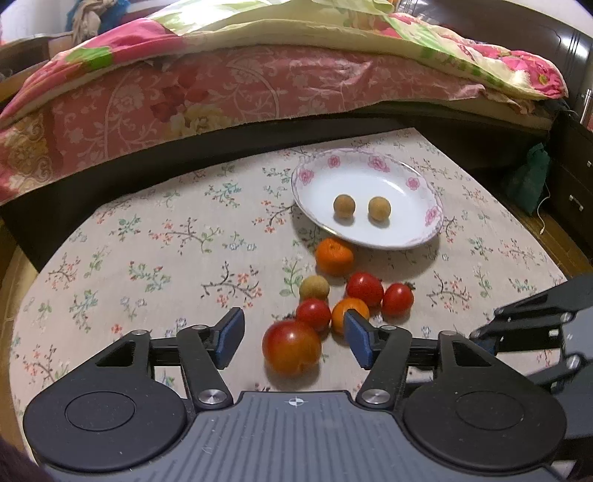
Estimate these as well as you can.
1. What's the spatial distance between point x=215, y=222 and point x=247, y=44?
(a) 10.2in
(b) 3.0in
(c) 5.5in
(a) 10.2in
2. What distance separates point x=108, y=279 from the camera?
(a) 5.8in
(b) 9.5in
(b) 9.5in
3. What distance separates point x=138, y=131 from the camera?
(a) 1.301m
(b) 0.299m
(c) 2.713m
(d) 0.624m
(b) 0.299m
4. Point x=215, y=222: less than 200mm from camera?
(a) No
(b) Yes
(a) No
